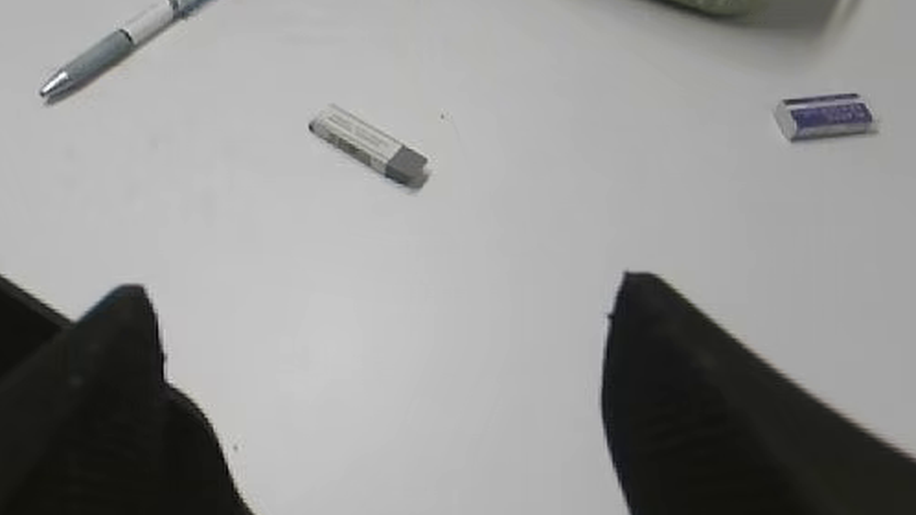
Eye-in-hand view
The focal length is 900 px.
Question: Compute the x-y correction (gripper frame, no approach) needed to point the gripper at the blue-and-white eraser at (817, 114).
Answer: 0.223 m right, 0.095 m down

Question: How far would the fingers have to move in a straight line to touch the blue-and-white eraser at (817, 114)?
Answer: 0.403 m

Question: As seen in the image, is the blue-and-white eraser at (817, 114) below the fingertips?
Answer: no

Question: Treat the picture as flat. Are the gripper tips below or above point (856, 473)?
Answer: above

